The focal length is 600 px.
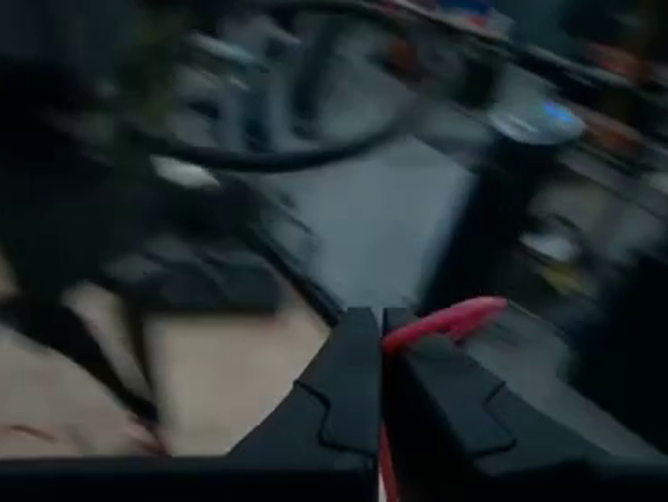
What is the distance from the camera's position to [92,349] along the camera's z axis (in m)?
0.283

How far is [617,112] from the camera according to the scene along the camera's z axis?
8.590ft

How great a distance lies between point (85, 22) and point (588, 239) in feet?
9.710

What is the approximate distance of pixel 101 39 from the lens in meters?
0.230

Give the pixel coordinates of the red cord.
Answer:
(429,323)

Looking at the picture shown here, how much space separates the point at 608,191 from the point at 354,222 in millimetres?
1215

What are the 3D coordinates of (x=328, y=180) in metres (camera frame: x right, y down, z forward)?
(-0.034, -0.405, 3.399)

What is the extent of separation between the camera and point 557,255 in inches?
108.61

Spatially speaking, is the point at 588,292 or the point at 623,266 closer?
the point at 623,266

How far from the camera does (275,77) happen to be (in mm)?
2140

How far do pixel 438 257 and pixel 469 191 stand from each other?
15.1cm

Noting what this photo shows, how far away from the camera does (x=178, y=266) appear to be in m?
0.650

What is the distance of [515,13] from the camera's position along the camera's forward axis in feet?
14.298

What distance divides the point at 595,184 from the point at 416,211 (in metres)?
0.939

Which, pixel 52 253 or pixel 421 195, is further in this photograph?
pixel 421 195

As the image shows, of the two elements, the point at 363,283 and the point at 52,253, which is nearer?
the point at 52,253

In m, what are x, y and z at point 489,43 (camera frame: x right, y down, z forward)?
(1.195, -1.602, 4.532)

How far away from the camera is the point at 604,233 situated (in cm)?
284.6
